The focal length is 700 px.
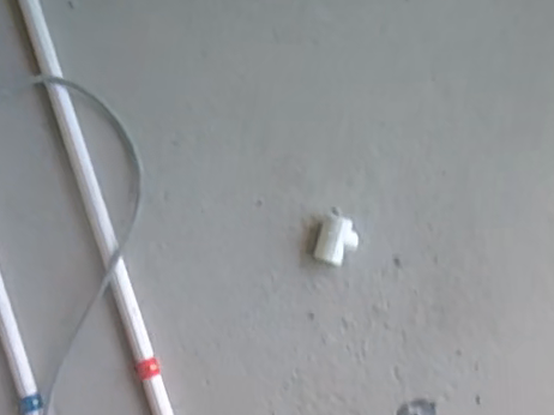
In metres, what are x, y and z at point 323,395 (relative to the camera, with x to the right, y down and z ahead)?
(0.060, 0.246, 0.920)

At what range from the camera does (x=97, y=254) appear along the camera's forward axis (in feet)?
2.92

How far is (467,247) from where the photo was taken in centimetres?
92.0

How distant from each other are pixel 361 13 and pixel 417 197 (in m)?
0.25

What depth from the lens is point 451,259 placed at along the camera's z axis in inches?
36.31

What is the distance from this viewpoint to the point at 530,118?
918 mm

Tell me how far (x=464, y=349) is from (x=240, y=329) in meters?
0.29

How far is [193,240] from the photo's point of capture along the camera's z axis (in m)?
0.92

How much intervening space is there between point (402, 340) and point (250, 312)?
0.20m

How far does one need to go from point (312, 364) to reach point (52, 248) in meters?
0.38

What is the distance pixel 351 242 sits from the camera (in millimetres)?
895

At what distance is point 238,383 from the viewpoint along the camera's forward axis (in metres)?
0.92

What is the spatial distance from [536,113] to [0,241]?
71.3 centimetres

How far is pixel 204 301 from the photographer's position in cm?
91.9

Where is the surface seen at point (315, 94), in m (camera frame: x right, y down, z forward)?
(0.050, -0.149, 0.929)

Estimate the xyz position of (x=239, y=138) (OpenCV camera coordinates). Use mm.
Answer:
(-50, -91, 923)

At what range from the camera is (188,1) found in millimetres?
933

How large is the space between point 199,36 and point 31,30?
0.729ft
